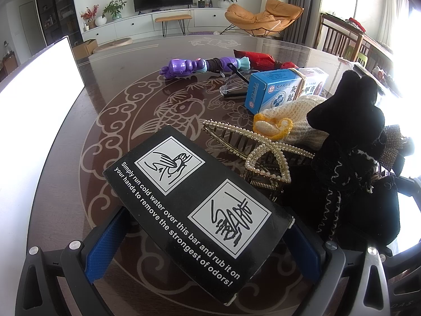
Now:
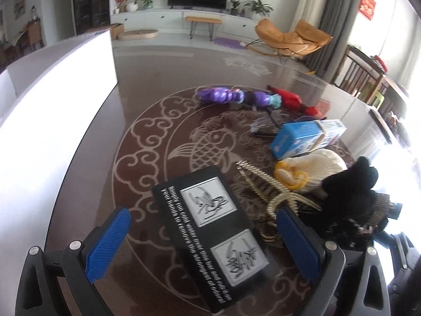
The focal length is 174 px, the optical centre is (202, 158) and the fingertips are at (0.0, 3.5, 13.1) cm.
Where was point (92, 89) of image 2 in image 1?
[58, 93]
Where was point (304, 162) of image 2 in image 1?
[286, 110]
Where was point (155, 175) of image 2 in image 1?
[119, 157]
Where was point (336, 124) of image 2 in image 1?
[316, 71]
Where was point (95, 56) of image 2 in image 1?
[54, 63]
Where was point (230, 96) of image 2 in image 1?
[191, 65]
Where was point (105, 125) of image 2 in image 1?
[75, 124]
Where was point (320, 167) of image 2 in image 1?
[306, 110]
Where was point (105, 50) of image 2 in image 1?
[65, 55]
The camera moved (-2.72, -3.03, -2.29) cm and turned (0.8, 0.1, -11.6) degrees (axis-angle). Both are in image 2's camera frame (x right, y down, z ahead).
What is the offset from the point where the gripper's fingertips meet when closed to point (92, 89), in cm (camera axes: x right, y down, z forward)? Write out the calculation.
In image 1: (58, 93)
Lens distortion: too large to triangulate
Estimated depth ≈ 18.6 cm
Right of the camera ≈ -14.7 cm
Down from the camera ≈ -9.3 cm
From the fingertips = (right, down, depth) - fingertips = (-14.7, -9.3, 18.6) - (0.0, 3.5, 13.1) = (-14.7, -12.8, 5.5) cm
Would closing now pinch that exact spot? no
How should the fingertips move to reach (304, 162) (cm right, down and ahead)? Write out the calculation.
In image 1: (286, 110)
Lens distortion: too large to triangulate
Estimated depth ≈ 16.1 cm
Right of the camera ≈ 10.9 cm
Down from the camera ≈ 0.4 cm
From the fingertips = (right, down, depth) - fingertips = (10.9, 0.4, 16.1) - (0.0, 3.5, 13.1) = (10.9, -3.1, 3.0) cm
Would closing now pinch that exact spot? no
